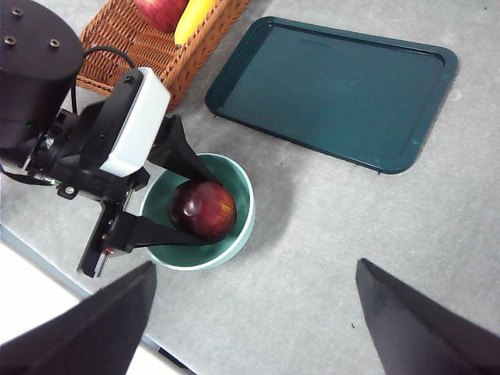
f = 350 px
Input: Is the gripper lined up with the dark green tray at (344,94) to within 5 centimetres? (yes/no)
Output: no
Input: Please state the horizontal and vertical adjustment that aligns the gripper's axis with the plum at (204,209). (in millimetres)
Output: It's 47 millimetres to the left and 62 millimetres down in the gripper's frame.
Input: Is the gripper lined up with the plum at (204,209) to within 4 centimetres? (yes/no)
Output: no
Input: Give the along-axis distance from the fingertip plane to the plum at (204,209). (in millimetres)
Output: 184 millimetres along the approach axis.
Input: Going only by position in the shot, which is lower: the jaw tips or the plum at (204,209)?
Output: The jaw tips are lower in the shot.
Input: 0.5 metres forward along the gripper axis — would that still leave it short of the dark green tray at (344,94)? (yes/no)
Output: no
